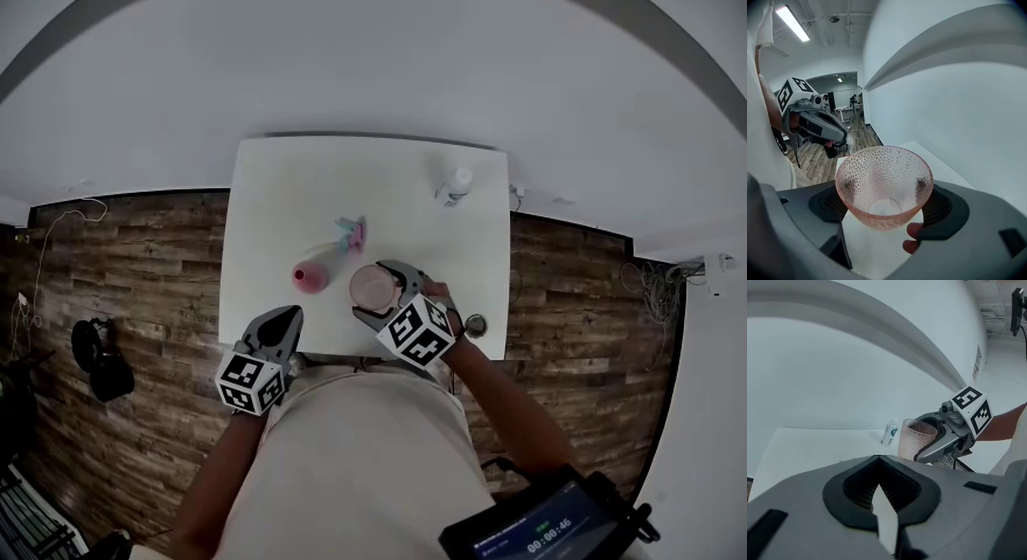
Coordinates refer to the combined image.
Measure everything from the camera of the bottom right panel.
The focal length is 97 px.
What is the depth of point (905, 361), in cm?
66.9
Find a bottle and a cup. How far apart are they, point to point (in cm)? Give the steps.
Bottle: at (891, 432), depth ~ 54.8 cm
Cup: at (918, 439), depth ~ 16.4 cm
Gap in the image plane ~ 8.3 cm
Depth gap = 54.8 - 16.4 = 38.4 cm
Total distance = sqrt(gap in the image plane**2 + depth gap**2) = sqrt(8.3**2 + 38.4**2) = 39.3 cm
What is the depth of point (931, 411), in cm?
109.6
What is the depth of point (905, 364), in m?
0.679
